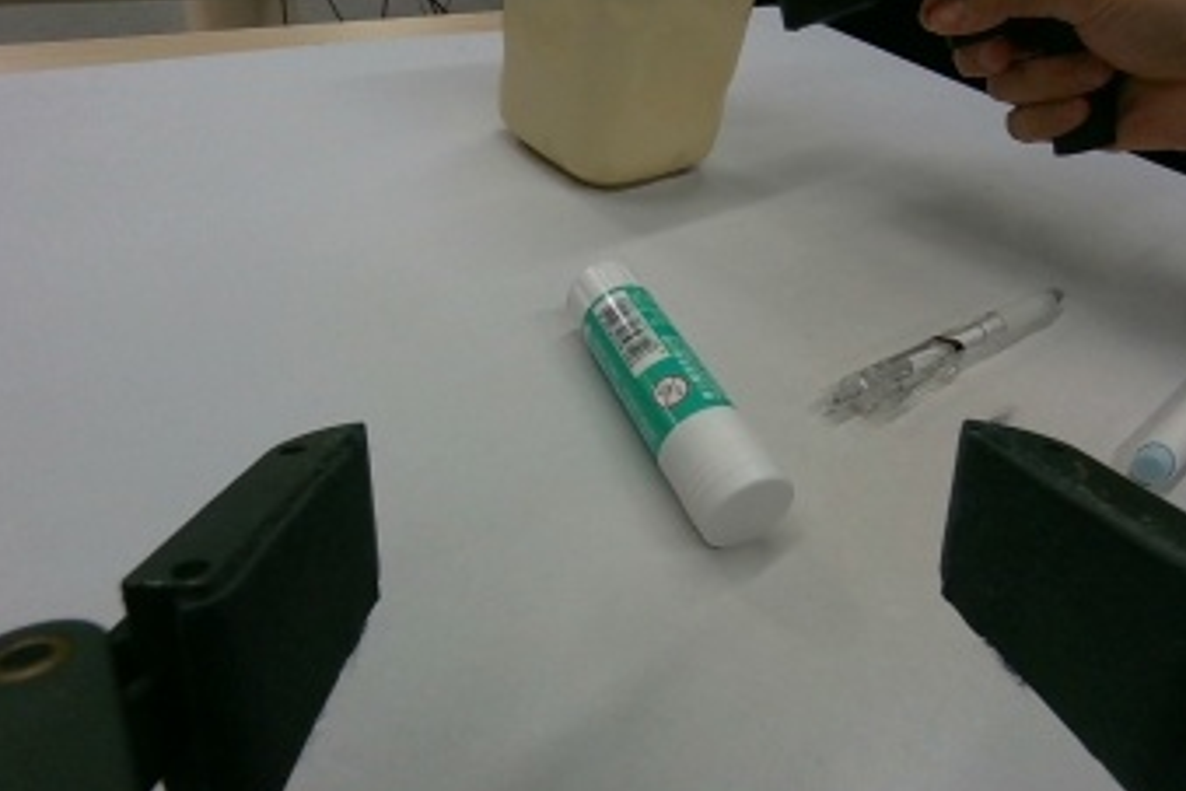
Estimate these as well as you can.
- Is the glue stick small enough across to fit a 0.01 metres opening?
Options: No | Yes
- No
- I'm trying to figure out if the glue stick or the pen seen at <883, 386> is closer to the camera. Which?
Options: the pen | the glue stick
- the glue stick
